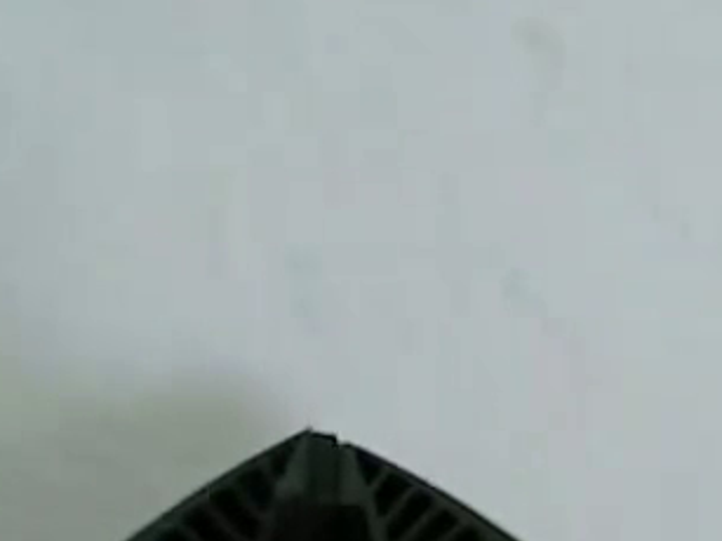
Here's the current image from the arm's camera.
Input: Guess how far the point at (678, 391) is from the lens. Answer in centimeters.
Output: about 13.8 centimeters
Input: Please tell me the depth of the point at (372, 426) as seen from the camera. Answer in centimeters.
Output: about 14.0 centimeters
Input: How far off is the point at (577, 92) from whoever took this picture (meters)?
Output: about 0.146 meters
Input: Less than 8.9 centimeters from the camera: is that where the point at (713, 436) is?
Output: no
